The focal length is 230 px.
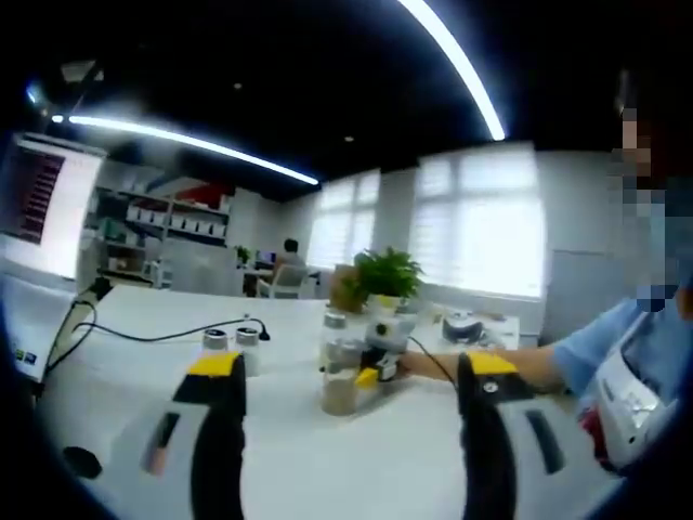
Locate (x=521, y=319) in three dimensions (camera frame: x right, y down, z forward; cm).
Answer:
(175.1, 64.6, 179.4)

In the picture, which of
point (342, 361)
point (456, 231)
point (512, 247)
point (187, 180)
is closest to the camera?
point (342, 361)

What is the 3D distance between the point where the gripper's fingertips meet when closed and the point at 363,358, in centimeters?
28.3

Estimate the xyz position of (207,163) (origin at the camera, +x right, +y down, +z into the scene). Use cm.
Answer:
(-341.2, -220.1, 417.5)

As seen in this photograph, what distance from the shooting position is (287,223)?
18.094 ft

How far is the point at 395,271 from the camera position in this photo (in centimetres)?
107.8

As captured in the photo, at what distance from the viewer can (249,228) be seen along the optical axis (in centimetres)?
501.2

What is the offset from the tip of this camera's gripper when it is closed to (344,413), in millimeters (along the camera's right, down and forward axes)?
(-10, 199, 173)

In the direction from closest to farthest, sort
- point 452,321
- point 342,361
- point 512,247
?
point 342,361 < point 452,321 < point 512,247

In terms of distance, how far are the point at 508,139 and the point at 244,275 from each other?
404.8cm

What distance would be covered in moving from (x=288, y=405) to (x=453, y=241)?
8.582 feet

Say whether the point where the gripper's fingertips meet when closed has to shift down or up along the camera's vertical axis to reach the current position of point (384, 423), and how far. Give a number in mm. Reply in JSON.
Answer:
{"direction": "down", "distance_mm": 212}

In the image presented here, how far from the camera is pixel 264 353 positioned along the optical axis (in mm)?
485

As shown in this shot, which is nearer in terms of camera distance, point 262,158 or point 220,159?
point 262,158

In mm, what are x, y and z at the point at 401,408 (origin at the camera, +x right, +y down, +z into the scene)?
(86, 270, 328)

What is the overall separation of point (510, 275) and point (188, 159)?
6.30 m

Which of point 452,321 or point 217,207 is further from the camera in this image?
point 217,207

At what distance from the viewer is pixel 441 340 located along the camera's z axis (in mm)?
808

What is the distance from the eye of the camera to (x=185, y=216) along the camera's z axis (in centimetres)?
390.1

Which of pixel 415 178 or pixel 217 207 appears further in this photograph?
pixel 217 207

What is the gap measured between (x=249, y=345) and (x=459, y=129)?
10.212ft

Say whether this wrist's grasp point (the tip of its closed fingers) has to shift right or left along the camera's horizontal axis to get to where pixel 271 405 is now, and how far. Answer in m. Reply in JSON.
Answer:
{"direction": "left", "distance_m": 0.127}

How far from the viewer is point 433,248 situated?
269.2 centimetres

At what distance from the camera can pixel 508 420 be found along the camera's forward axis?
4.3cm

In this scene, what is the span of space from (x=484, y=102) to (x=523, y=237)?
1436mm

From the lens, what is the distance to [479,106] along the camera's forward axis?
4.868 ft
